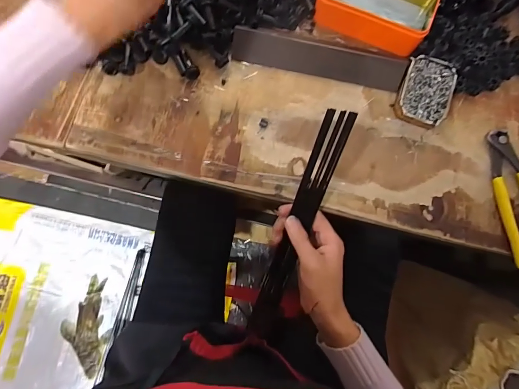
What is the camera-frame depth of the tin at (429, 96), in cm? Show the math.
Opposite edges: (437, 59), (415, 124)
Physical size across the line of sight ≈ 8.8 cm
Apparent size = √((437 - 415)² + (124 - 59)²) = 69 px
Focal length ≈ 340 px
Distance from the camera = focal length × physical size / apparent size = 340 × 8.8 / 69 = 43.4 cm
